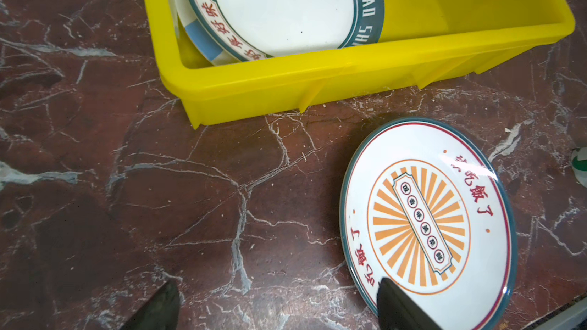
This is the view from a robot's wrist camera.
(1) The lettered plate at (428, 224) should sit in the middle of the final image. Trimming is not allowed, only adding canvas: which side, left or right?
Solution: right
(2) Is the yellow bin at (471, 9) closer to the image's right edge than to its left edge?
Solution: yes
